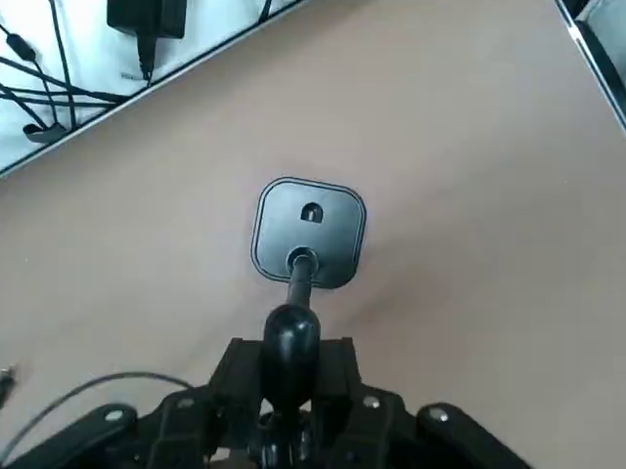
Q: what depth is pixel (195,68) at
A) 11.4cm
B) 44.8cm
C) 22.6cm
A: B
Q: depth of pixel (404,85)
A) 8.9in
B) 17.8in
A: B
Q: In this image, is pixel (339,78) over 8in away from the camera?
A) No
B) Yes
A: B
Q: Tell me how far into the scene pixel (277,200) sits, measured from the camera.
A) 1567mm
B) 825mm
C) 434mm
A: C
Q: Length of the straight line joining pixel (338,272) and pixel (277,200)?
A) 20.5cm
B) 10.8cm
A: B
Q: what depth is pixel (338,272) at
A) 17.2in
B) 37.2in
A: A
